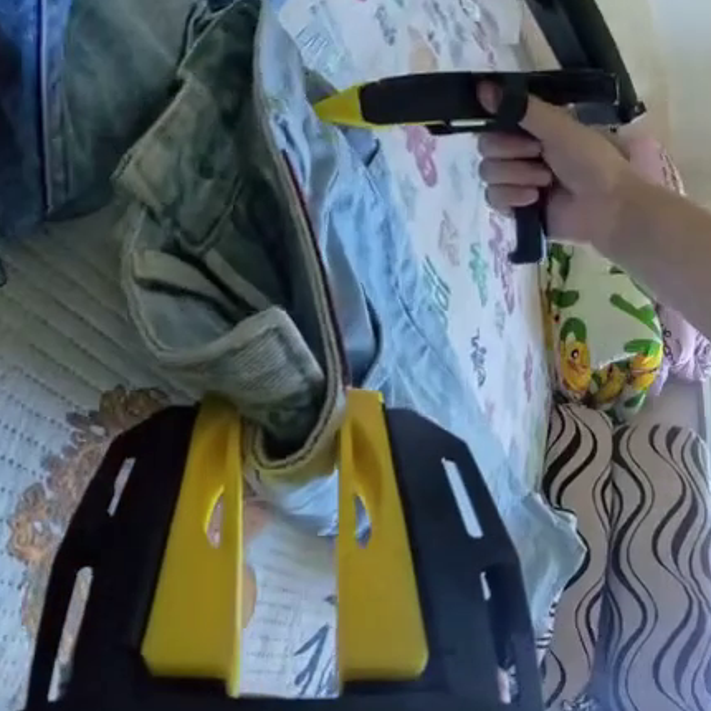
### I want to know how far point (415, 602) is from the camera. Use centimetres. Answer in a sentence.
The photo places point (415, 602) at a depth of 6.8 cm.

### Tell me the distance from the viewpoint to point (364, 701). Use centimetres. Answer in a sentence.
Point (364, 701) has a depth from the camera of 4.9 cm.

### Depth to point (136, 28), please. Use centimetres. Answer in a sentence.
Seen from the camera, point (136, 28) lies at a depth of 17.9 cm.

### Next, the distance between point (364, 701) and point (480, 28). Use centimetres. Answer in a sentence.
The straight-line distance between point (364, 701) and point (480, 28) is 149.4 cm.

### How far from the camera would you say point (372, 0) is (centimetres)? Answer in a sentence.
From the viewpoint of this photo, point (372, 0) is 52.8 cm away.

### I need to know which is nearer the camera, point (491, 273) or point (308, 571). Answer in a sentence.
Out of point (491, 273) and point (308, 571), closest to the camera is point (308, 571).

